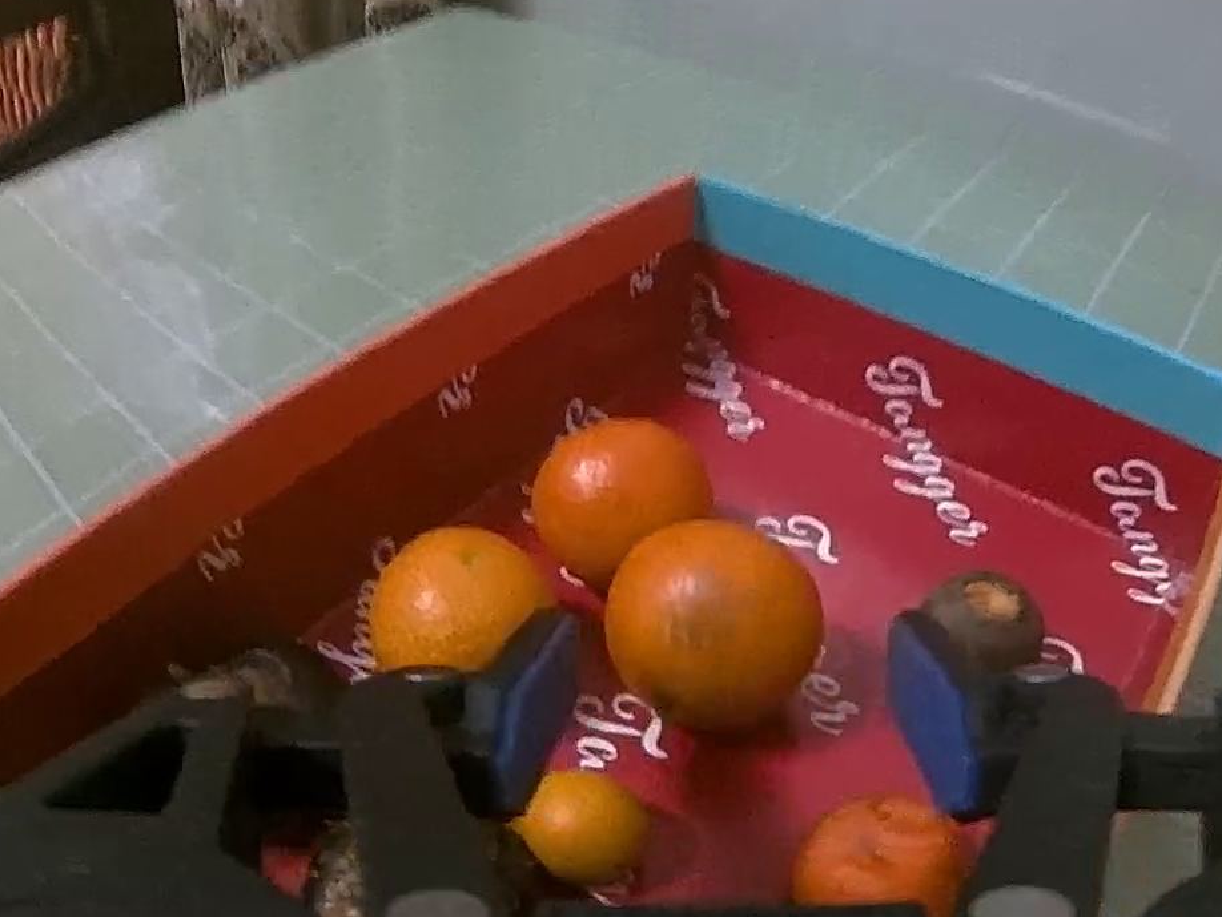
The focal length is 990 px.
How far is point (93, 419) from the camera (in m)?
0.264
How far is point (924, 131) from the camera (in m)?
0.484
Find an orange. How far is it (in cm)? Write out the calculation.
Position in the image: (708, 619)
Opposite edges: (633, 551), (792, 693)
Size in pixels = √((792 - 633)² + (693 - 551)²) = 213 px
Physical size ≈ 4.2 cm
Depth = focal length · physical size / size in pixels = 990 · 4.2 / 213 = 19.5 cm
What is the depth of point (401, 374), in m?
0.215
